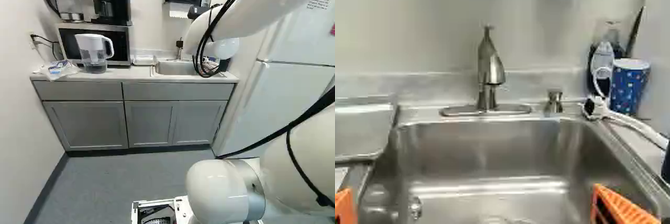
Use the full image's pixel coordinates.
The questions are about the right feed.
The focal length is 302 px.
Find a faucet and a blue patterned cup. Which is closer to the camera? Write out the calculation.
Faucet: pixel (490, 71), depth ≈ 61.4 cm
Blue patterned cup: pixel (626, 84), depth ≈ 77.0 cm
Comparison: 61.4 < 77.0
Closer: faucet
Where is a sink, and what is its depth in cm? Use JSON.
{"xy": [496, 175], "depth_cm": 87.7}
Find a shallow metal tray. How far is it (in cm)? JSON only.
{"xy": [336, 129], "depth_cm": 75.2}
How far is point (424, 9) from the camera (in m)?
0.821
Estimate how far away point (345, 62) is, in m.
0.870
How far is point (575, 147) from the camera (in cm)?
82.4
